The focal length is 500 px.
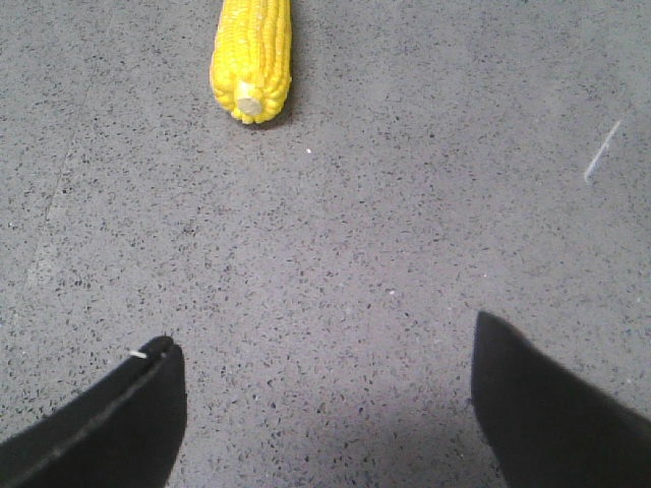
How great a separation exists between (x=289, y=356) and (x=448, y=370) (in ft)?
0.26

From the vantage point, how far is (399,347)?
0.26 metres

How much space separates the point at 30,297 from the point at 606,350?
30.3 cm

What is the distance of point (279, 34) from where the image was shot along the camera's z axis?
0.33 m

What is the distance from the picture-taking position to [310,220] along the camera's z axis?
0.30m

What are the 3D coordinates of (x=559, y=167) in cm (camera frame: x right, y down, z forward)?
(15.2, -4.1, 32.2)

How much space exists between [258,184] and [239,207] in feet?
0.07

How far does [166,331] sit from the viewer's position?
0.26m

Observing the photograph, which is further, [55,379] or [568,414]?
[55,379]

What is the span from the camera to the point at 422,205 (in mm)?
305

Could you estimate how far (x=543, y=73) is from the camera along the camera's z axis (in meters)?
0.37

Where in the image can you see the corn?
[251,59]

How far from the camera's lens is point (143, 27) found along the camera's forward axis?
392 mm

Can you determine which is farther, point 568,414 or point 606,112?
point 606,112

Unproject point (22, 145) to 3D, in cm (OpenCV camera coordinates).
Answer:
(-19.3, -5.6, 32.6)

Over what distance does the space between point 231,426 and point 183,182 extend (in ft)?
0.49

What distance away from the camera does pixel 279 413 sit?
9.44 inches

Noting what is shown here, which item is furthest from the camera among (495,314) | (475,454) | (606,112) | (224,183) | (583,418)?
(606,112)
